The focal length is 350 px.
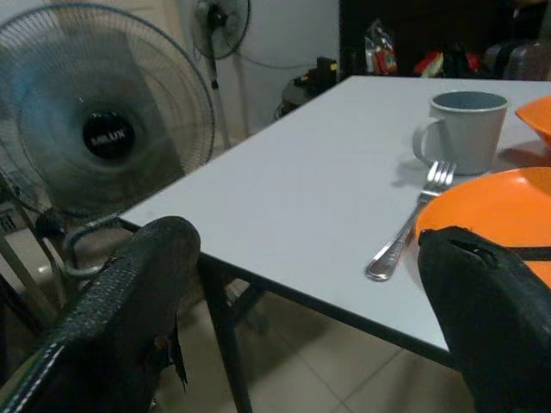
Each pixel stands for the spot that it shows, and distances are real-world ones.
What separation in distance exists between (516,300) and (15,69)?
789 millimetres

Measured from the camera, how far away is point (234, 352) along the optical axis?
0.572 meters

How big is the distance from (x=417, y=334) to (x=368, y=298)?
1.73 inches

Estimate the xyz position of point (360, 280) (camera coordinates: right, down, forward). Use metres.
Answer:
(0.066, 0.061, 0.285)

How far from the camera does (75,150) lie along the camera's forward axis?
26.51 inches

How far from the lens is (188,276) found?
0.316 ft

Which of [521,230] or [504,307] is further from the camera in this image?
[521,230]

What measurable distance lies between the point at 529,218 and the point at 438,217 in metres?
0.084

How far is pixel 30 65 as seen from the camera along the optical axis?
0.619 metres

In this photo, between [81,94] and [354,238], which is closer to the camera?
[354,238]

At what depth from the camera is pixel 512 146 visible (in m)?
0.449

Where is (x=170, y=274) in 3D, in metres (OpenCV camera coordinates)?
(-0.025, 0.015, 0.080)

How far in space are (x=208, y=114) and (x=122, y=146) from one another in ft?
0.645

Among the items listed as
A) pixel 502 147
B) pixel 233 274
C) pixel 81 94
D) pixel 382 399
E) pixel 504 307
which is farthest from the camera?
pixel 382 399

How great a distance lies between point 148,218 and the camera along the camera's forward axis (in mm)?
418

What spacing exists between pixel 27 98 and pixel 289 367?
2.753ft

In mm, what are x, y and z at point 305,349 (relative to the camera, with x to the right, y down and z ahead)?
(72, 392, 959)

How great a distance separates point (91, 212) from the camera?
756 mm

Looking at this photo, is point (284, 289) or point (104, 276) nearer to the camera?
point (104, 276)

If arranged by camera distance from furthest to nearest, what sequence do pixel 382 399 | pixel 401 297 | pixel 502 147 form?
pixel 382 399 > pixel 502 147 > pixel 401 297

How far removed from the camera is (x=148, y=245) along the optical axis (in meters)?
0.075

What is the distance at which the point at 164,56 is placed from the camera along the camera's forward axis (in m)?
0.706
